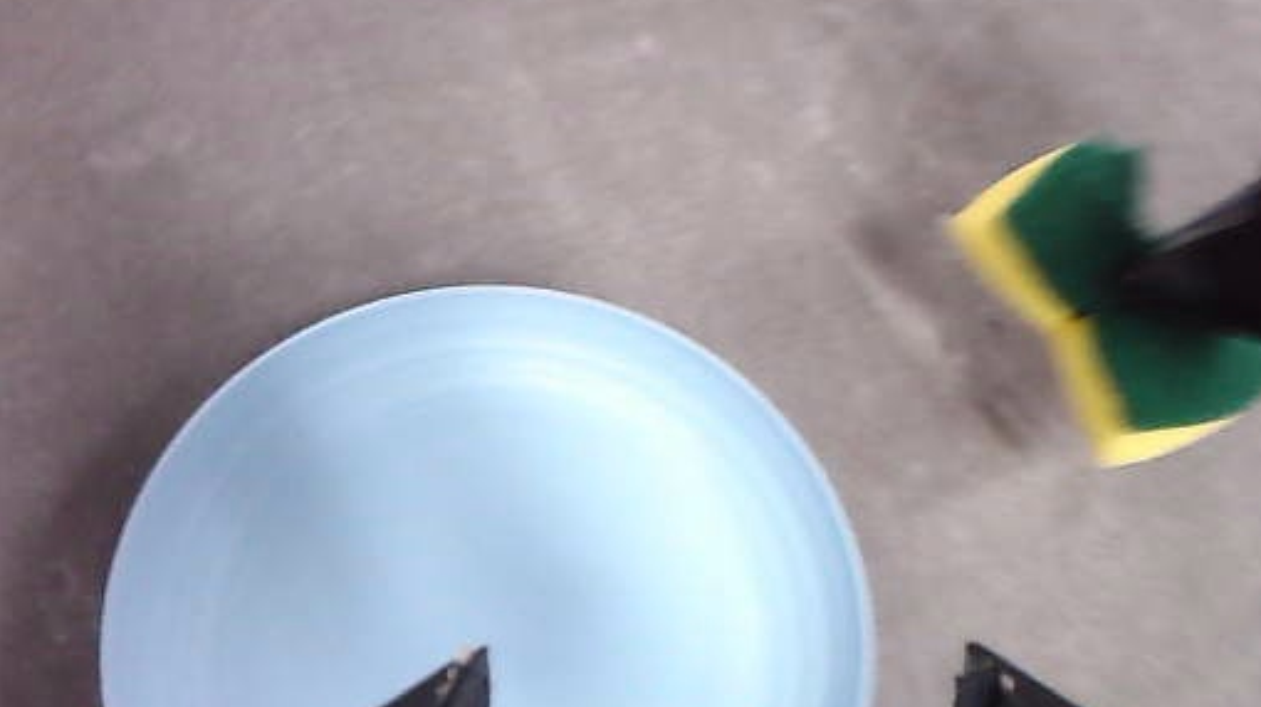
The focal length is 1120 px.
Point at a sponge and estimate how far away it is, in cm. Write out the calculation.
Pixel: (1153, 384)
Edge pixels: (1029, 164), (1205, 433)
Size in the image = sqrt((1205 - 1029)**2 + (433 - 164)**2) = 321 px
True size ~ 9.8 cm
Distance from the camera = focal length * true size / size in the image = 1120 * 9.8 / 321 = 34.2 cm
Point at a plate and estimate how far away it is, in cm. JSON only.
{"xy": [520, 470], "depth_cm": 34.0}
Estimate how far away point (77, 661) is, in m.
0.291
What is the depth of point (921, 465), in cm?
39.0
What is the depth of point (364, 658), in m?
0.307
